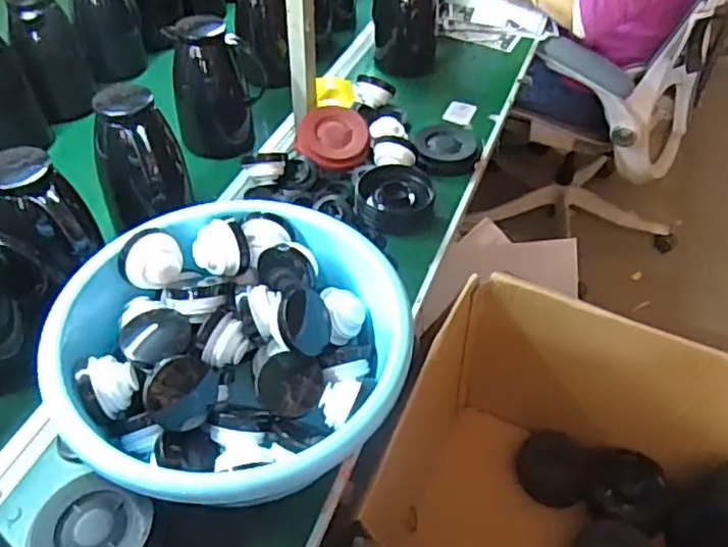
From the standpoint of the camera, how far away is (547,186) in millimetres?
1859

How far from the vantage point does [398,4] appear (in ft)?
3.621

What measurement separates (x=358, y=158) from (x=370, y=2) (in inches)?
17.65

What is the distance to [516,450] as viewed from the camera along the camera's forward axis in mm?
1129

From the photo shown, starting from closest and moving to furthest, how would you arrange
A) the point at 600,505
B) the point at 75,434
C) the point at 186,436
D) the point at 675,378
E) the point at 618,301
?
the point at 75,434
the point at 186,436
the point at 675,378
the point at 600,505
the point at 618,301

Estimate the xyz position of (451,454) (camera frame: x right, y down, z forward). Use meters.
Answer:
(0.146, 0.303, 1.078)

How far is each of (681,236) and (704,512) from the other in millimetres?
1183

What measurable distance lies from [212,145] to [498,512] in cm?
77.2

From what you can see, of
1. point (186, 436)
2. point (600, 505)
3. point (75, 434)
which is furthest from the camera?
point (600, 505)

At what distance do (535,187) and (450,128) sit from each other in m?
0.845

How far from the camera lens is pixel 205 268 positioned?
2.495ft

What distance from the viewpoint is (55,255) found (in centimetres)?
75.3

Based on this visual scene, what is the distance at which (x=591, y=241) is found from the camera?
189.1 centimetres

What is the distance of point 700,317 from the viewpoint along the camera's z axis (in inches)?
68.16

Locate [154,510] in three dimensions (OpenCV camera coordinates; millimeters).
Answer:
(-196, 222, 604)

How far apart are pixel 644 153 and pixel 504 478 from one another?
0.805 metres

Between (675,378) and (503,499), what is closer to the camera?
(675,378)

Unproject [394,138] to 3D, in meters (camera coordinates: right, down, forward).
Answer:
(0.048, -0.215, 1.027)

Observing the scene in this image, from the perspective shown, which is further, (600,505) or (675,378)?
(600,505)

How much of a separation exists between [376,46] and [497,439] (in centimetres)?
73.7

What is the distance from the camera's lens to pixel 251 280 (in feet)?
2.616

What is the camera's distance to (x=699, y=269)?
1876 millimetres

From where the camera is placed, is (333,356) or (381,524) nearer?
(333,356)
